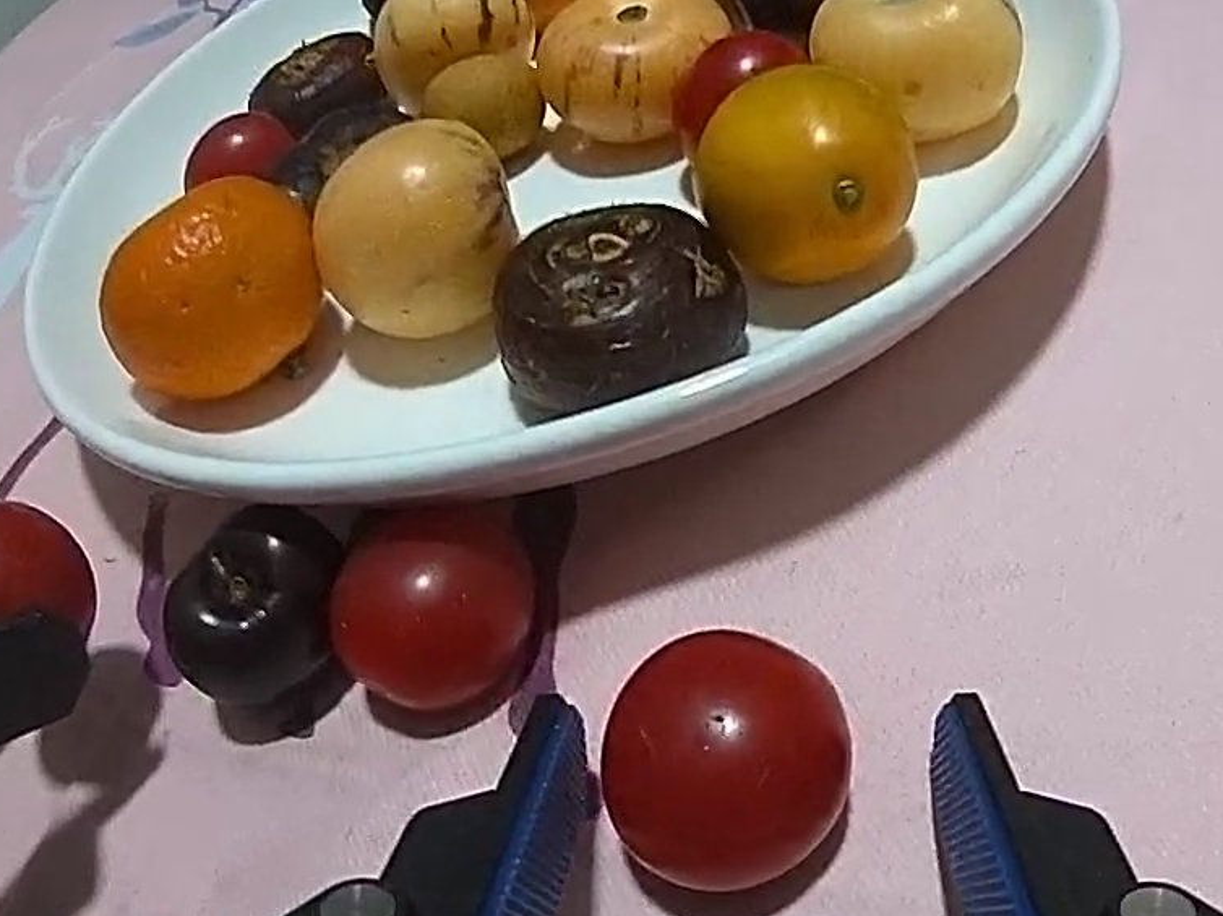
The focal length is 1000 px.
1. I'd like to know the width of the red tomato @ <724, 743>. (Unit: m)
0.029m
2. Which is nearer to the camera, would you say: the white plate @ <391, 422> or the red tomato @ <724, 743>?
The red tomato
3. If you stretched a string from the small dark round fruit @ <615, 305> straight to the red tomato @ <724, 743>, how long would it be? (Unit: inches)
2.8in
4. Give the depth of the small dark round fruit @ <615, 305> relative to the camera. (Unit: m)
0.149m
